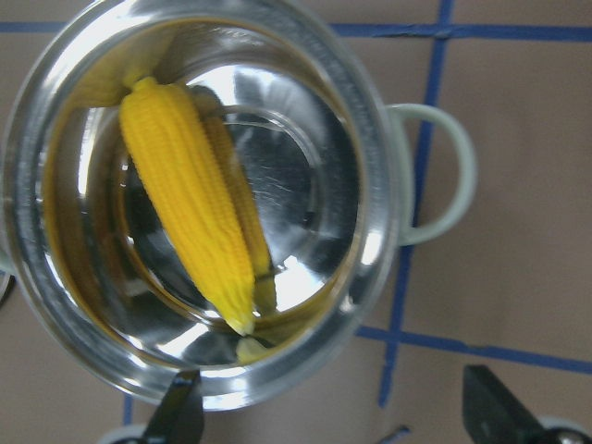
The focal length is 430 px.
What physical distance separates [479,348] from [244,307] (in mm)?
189

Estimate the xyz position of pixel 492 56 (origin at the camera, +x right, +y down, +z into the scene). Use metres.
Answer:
(0.142, -0.121, 0.312)

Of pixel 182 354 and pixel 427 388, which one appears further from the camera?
pixel 427 388

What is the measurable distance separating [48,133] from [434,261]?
0.931 ft

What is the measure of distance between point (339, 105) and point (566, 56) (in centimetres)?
19.4

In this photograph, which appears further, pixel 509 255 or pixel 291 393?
pixel 291 393

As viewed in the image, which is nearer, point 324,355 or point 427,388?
point 324,355

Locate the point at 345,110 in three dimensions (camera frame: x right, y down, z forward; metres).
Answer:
(0.024, -0.057, 0.217)

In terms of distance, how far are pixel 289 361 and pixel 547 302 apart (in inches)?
8.44

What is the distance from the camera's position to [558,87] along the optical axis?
304mm

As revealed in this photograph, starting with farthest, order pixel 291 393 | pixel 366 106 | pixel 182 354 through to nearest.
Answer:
pixel 291 393 > pixel 182 354 > pixel 366 106

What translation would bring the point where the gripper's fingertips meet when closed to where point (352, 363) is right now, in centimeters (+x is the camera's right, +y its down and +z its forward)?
(3.5, 6.1, 20.3)

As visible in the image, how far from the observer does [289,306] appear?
0.326 m

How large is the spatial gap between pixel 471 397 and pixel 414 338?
21.6cm

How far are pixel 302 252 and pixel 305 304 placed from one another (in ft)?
0.128

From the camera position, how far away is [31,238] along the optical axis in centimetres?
26.6

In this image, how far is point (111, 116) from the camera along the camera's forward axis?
0.294m

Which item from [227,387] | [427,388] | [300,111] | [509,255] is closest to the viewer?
[227,387]

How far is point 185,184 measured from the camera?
28.2cm

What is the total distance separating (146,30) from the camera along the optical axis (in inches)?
9.68

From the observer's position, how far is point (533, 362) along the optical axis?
0.330 meters

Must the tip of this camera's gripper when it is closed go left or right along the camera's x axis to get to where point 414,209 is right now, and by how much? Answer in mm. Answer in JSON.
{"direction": "right", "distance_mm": 80}

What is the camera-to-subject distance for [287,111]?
31.0cm

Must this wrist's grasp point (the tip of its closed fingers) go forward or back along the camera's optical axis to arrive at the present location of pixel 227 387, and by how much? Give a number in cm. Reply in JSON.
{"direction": "forward", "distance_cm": 8.0}

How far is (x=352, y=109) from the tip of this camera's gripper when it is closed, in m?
0.127

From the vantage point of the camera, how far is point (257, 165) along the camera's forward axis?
328 millimetres

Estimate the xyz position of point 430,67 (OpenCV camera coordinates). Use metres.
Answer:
(0.100, -0.117, 0.322)
